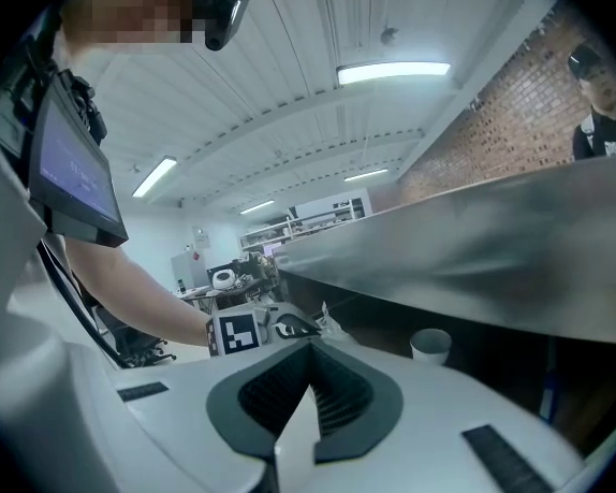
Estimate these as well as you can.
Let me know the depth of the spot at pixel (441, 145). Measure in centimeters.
approximately 182.7 centimeters
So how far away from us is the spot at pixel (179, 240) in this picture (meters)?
approximately 2.983 meters
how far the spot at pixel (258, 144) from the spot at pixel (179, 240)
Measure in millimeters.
approximately 2543 millimeters
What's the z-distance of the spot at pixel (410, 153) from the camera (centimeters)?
approximately 284.3 centimeters
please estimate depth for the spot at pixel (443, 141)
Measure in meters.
approximately 1.742 meters
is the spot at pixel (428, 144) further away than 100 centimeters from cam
yes
